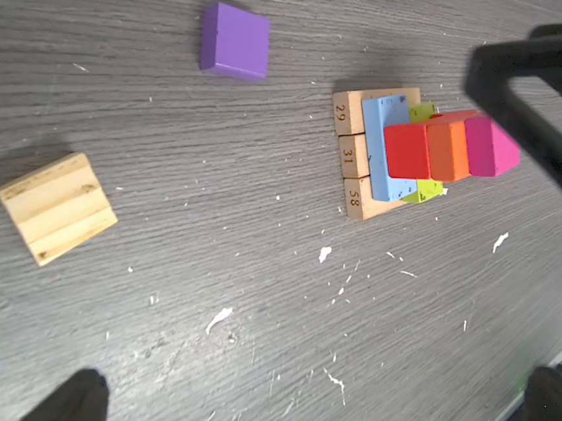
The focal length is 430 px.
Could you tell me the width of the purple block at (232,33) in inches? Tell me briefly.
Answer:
Probably around 1.3 in.
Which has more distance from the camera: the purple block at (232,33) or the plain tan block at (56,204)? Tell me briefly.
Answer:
the purple block
